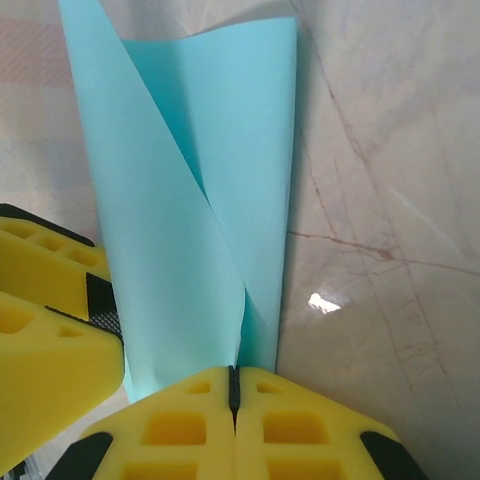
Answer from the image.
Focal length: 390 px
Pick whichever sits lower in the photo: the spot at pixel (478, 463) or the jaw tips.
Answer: the spot at pixel (478, 463)
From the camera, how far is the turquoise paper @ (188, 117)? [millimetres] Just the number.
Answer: 92
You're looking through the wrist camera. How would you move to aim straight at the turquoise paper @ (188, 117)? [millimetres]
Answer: left: 11 and up: 58
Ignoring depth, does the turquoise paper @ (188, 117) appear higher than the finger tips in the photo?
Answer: yes
